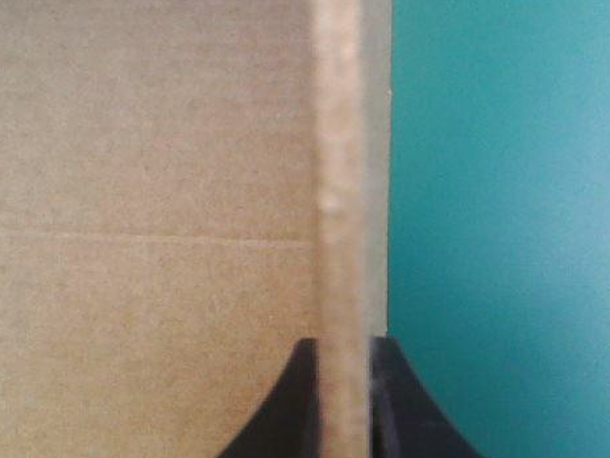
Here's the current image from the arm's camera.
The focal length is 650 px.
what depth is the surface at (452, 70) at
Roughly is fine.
The camera sees the surface at (452, 70) at a depth of 42 centimeters.

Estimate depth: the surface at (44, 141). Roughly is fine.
The surface at (44, 141) lies at roughly 18 centimeters from the camera.

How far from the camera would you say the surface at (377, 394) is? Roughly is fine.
The surface at (377, 394) has a depth from the camera of 10 centimeters.

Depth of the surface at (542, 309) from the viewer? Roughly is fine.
The camera sees the surface at (542, 309) at a depth of 36 centimeters.

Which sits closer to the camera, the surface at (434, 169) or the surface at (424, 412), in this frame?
In the comparison between the surface at (434, 169) and the surface at (424, 412), the closer to the camera is the surface at (424, 412).

